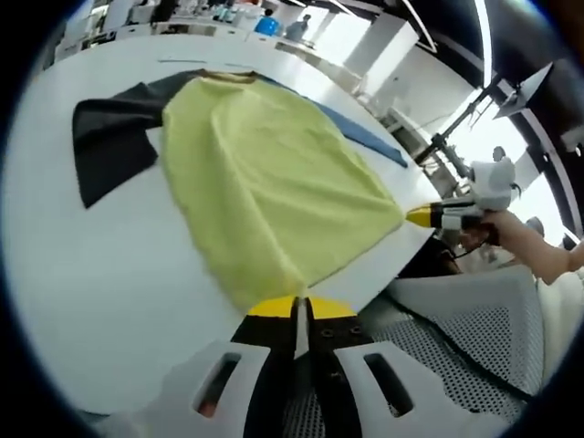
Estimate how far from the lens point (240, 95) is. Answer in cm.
~25.2 cm.
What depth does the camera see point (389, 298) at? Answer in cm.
~19.1 cm.
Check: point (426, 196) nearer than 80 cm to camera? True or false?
True.
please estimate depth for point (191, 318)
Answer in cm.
~9.7 cm.
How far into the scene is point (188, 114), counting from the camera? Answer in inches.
~7.6 in.
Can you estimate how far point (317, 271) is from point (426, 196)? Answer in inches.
~17.2 in.
